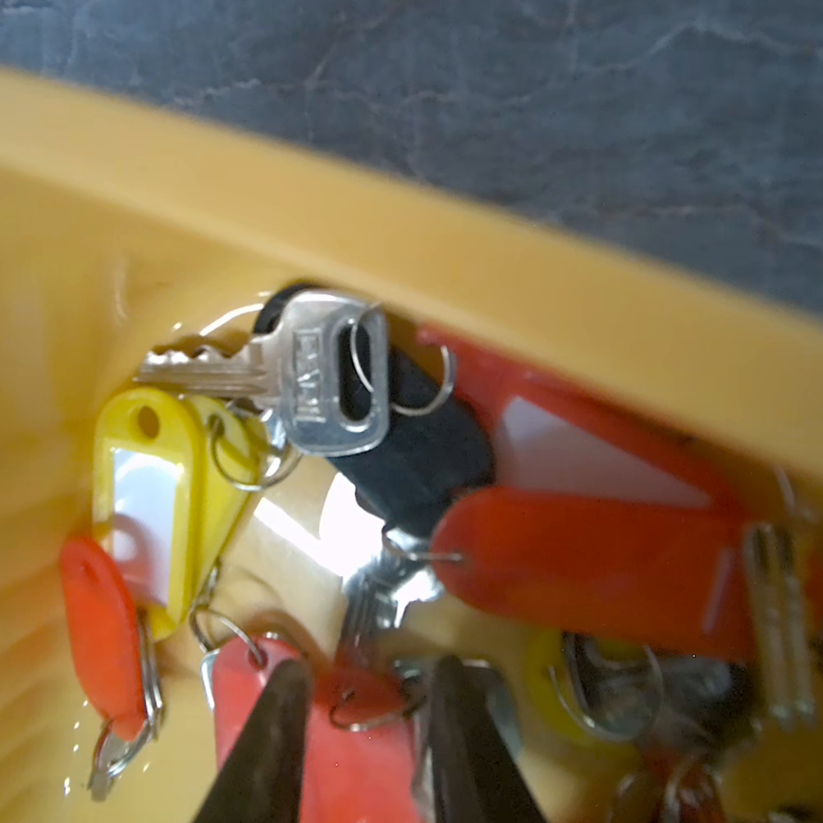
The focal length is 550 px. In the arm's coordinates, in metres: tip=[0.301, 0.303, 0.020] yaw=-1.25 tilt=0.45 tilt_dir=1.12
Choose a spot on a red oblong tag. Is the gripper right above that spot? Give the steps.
Red oblong tag: at (348, 771)
Going straight down, the gripper lands at: (382, 648)
Offset right in the picture ≈ -0.004 m
Offset up in the picture ≈ -0.020 m
Picture right, in the arm's axes = (cos(yaw), sin(yaw)) = (cos(-1.25), sin(-1.25)) = (0.315, -0.949)
Picture up, in the arm's axes = (-sin(yaw), cos(yaw)) = (0.949, 0.315)
Move = offset right * picture right + offset up * picture up = -0.004 * (0.315, -0.949) + (-0.020) * (0.949, 0.315) = (-0.020, -0.003) m
Target = tip + move = (0.301, 0.303) + (-0.020, -0.003) = (0.281, 0.300) m
Distance to move = sqrt((-0.020)^2 + (-0.003)^2) = 0.02022 m
Lined up (within 0.02 m)? 0.02022 >= 0.02, so no
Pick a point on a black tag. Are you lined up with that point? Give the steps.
Black tag: at (413, 448)
Going straight down, the gripper lands at: (382, 648)
Offset right in the picture ≈ 0.007 m
Offset up in the picture ≈ 0.038 m
Picture right, in the arm's axes = (cos(yaw), sin(yaw)) = (cos(-1.25), sin(-1.25)) = (0.315, -0.949)
Picture up, in the arm's axes = (-sin(yaw), cos(yaw)) = (0.949, 0.315)
Move = offset right * picture right + offset up * picture up = 0.007 * (0.315, -0.949) + 0.038 * (0.949, 0.315) = (0.038, 0.005) m
Target = tip + move = (0.301, 0.303) + (0.038, 0.005) = (0.339, 0.308) m
Distance to move = sqrt(0.038^2 + 0.005^2) = 0.038 m
Lined up (within 0.02 m)? 0.038 >= 0.02, so no
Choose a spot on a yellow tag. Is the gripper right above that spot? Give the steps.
Yellow tag: at (150, 499)
Going straight down, the gripper lands at: (382, 648)
Offset right in the picture ≈ -0.045 m
Offset up in the picture ≈ 0.022 m
Picture right, in the arm's axes = (cos(yaw), sin(yaw)) = (cos(-1.25), sin(-1.25)) = (0.315, -0.949)
Picture up, in the arm's axes = (-sin(yaw), cos(yaw)) = (0.949, 0.315)
Move = offset right * picture right + offset up * picture up = -0.045 * (0.315, -0.949) + 0.022 * (0.949, 0.315) = (0.007, 0.050) m
Target = tip + move = (0.301, 0.303) + (0.007, 0.050) = (0.308, 0.353) m
Distance to move = sqrt(0.007^2 + 0.050^2) = 0.050 m
Lined up (within 0.02 m)? 0.050 >= 0.02, so no
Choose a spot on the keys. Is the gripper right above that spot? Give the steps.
Keys: at (335, 395)
Going straight down, the gripper lands at: (382, 648)
Offset right in the picture ≈ -0.006 m
Offset up in the picture ≈ 0.044 m
Picture right, in the arm's axes = (cos(yaw), sin(yaw)) = (cos(-1.25), sin(-1.25)) = (0.315, -0.949)
Picture up, in the arm's axes = (-sin(yaw), cos(yaw)) = (0.949, 0.315)
Move = offset right * picture right + offset up * picture up = -0.006 * (0.315, -0.949) + 0.044 * (0.949, 0.315) = (0.040, 0.020) m
Target = tip + move = (0.301, 0.303) + (0.040, 0.020) = (0.341, 0.323) m
Distance to move = sqrt(0.040^2 + 0.020^2) = 0.045 m
Lined up (within 0.02 m)? 0.045 >= 0.02, so no
